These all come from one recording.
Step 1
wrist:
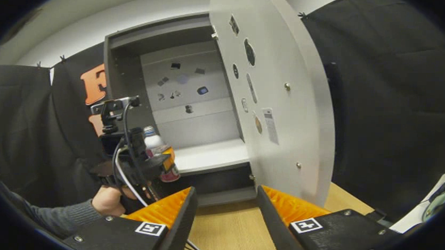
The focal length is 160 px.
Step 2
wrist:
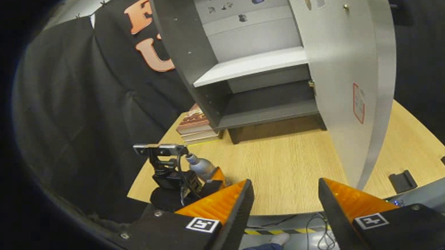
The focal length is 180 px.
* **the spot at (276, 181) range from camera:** 51.3 cm
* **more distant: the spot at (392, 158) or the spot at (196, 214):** the spot at (392, 158)
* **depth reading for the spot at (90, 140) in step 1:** 82.9 cm
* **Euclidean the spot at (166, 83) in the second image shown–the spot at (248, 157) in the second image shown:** 84.5 cm
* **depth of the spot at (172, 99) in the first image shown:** 78.4 cm
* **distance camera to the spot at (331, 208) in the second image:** 9.4 cm
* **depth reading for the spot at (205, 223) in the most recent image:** 8.0 cm
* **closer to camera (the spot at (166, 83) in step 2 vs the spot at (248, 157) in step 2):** the spot at (248, 157) in step 2
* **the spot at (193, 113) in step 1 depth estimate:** 82.9 cm
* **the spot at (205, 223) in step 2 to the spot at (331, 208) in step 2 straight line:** 8.9 cm
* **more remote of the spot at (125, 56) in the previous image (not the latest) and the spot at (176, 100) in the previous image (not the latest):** the spot at (176, 100) in the previous image (not the latest)
